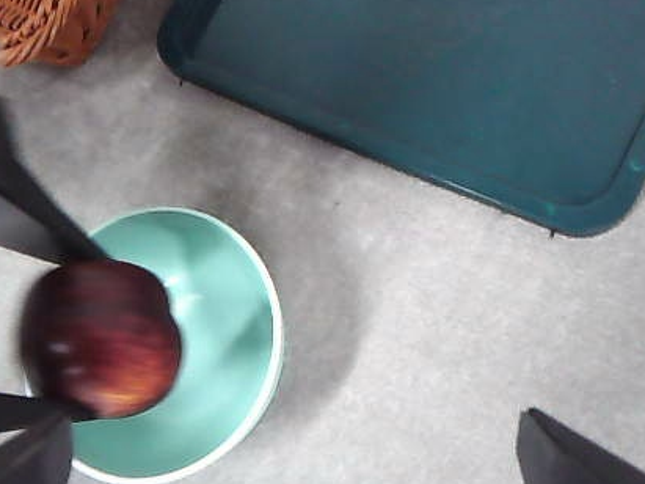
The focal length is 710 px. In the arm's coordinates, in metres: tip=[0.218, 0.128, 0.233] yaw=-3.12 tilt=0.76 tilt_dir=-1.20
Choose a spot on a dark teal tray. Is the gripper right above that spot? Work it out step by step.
Dark teal tray: at (455, 38)
Spot straight below the gripper: (436, 480)
Error right in the picture ≈ 0.024 m
Error up in the picture ≈ 0.216 m
Picture right, in the arm's axes = (cos(yaw), sin(yaw)) = (cos(-3.12), sin(-3.12)) = (-1.000, -0.022)
Picture up, in the arm's axes = (-sin(yaw), cos(yaw)) = (0.022, -1.000)
Move = error right × picture right + error up × picture up = 0.024 × (-1.000, -0.022) + 0.216 × (0.022, -1.000) = (-0.019, -0.217) m
Target = tip + move = (0.218, 0.128) + (-0.019, -0.217) = (0.199, -0.089) m
Length of the move = √((-0.019)² + (-0.217)²) = 0.218 m
Lined up (within 0.02 m)? 0.218 ≥ 0.02, so no
